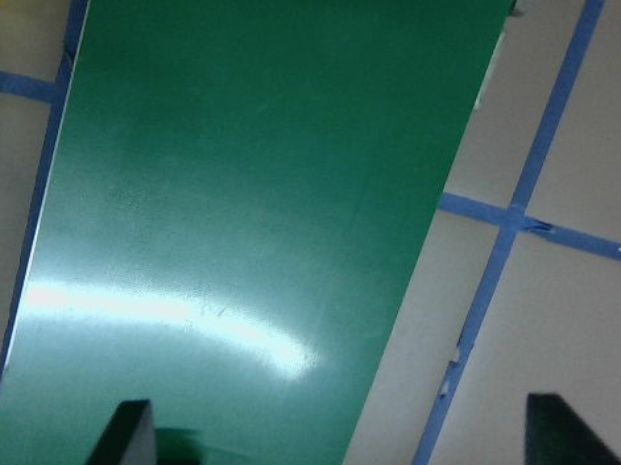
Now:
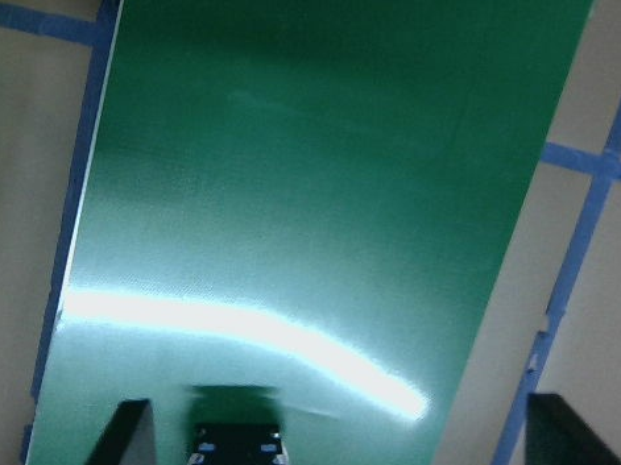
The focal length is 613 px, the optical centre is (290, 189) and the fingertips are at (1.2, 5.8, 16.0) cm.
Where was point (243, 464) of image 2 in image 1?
out of view
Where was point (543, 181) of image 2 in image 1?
[455, 231]
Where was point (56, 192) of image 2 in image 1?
[15, 231]
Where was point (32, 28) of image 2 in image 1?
out of view
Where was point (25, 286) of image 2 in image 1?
out of view
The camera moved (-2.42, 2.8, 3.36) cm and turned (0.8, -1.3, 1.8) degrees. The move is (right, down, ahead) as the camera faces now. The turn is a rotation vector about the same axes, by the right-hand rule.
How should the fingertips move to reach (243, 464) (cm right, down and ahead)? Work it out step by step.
Same point in image 1: out of view, so can't triangulate
Depth ≈ 21.9 cm
Right of the camera = (x - centre x) × depth / focal length = (243 - 290) × 21.9 / 613 = -1.7 cm
Down from the camera = (y - centre y) × depth / focal length = (464 - 189) × 21.9 / 613 = 9.8 cm
From the fingertips = (right, down, depth) - fingertips = (-1.7, 9.8, 21.9) - (1.2, 5.8, 16.0) = (-2.9, 4.0, 5.9) cm
Between the fingers? no
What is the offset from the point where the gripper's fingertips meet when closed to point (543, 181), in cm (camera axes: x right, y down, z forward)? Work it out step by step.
Same point in image 1: (455, 231)
Lens distortion: small
With the camera's turn undone = (455, 231) rotated by (-0.8, 1.3, -1.8) degrees = (472, 234)
Disparity in x = 472 - 543 = -71 px
Pixels from centre = 472 - 290 = 182 px
Depth = (focal length × move right - pixels from centre × move ahead) / disparity = (613 × (-2.42) - 182 × 3.36) / (-71) = (-1483.46 - 611.52) / (-71) = -2094.98 / (-71) = 29.5 cm
Right of the camera = (x - centre x) × depth / focal length = (543 - 290) × 29.5 / 613 = 12.2 cm
Down from the camera = (y - centre y) × depth / focal length = (181 - 189) × 29.5 / 613 = -0.4 cm
From the fingertips = (right, down, depth) - fingertips = (12.2, -0.4, 29.5) - (1.2, 5.8, 16.0) = (11.0, -6.2, 13.5) cm
Between the fingers? no
